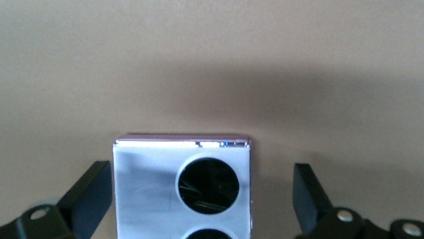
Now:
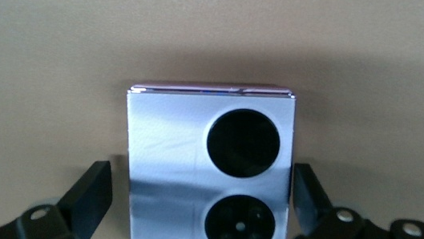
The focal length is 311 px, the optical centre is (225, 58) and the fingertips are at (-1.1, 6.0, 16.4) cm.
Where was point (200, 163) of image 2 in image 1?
[174, 203]
